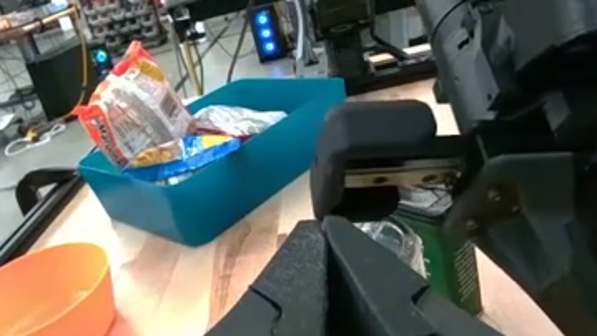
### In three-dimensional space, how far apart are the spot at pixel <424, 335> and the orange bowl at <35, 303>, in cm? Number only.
44.1

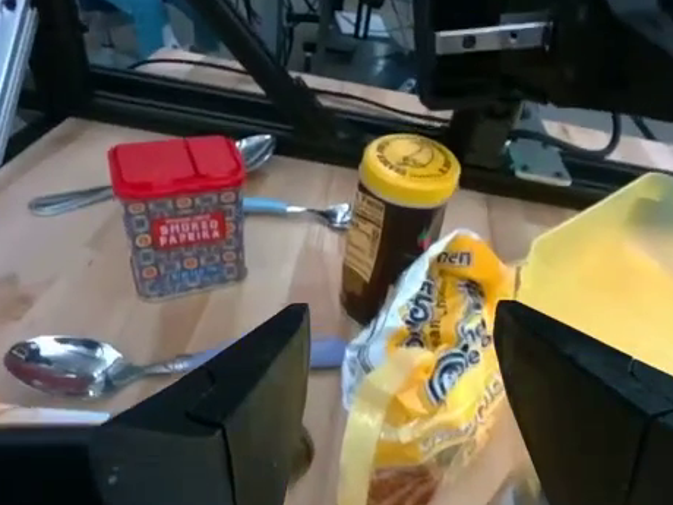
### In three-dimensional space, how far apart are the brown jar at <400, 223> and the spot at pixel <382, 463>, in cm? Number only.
11.0

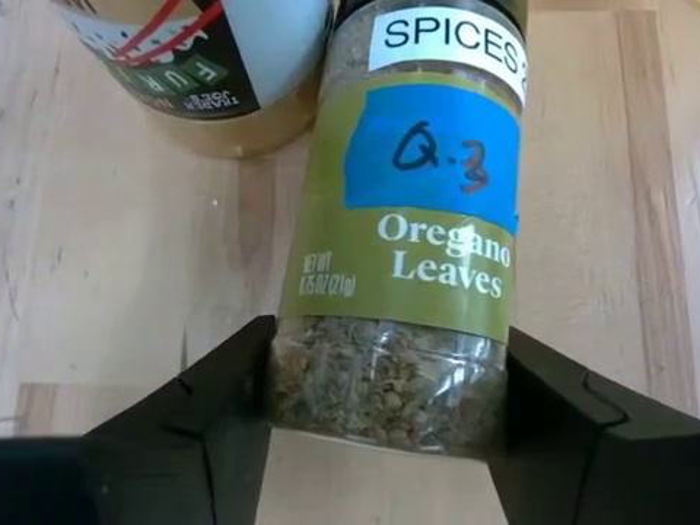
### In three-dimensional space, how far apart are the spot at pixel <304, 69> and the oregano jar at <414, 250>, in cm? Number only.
5.3

